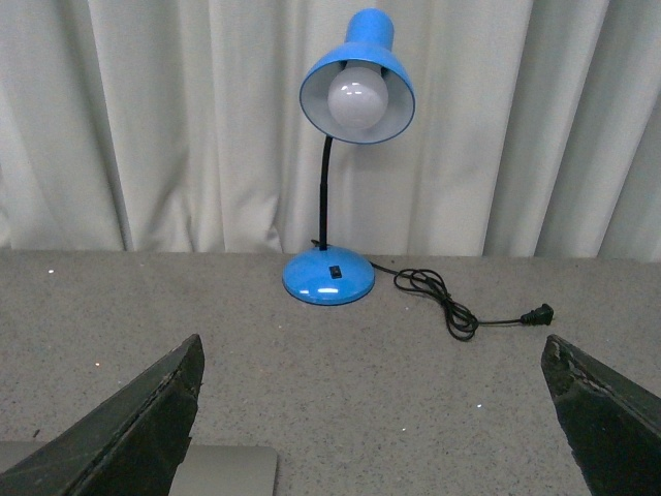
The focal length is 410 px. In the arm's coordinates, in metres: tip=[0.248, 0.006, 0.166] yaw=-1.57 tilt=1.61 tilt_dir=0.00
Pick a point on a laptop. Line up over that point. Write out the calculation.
Laptop: pixel (233, 471)
Going straight down, the gripper lands: below the picture
Offset right in the picture ≈ -0.097 m
Offset up in the picture ≈ 0.146 m
Picture right, in the arm's axes = (cos(yaw), sin(yaw)) = (cos(-1.57), sin(-1.57)) = (0.001, -1.000)
Picture up, in the arm's axes = (-sin(yaw), cos(yaw)) = (1.000, 0.001)
Move = offset right × picture right + offset up × picture up = -0.097 × (0.001, -1.000) + 0.146 × (1.000, 0.001) = (0.146, 0.097) m
Goal = tip + move = (0.248, 0.006) + (0.146, 0.097) = (0.394, 0.103) m
Length of the move = √(0.146² + 0.097²) = 0.175 m
Lined up before the move (within 0.02 m)? 0.175 ≥ 0.02, so no
